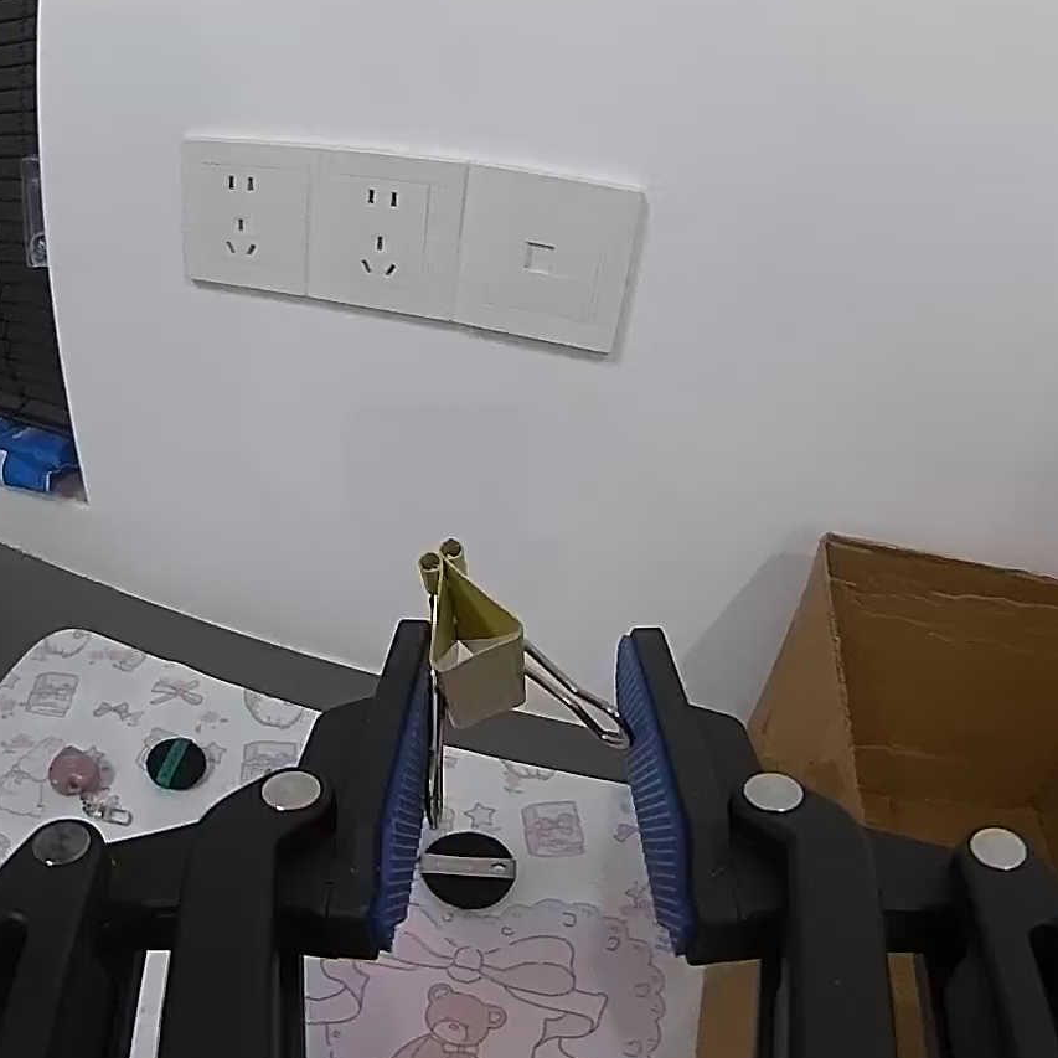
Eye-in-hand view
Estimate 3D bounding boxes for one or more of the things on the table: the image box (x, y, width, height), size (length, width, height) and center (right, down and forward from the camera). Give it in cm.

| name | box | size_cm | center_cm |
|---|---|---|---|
| pink keychain | [46, 747, 64, 51] | [4.2, 2.2, 2.0] | [-29.8, 17.5, 42.9] |

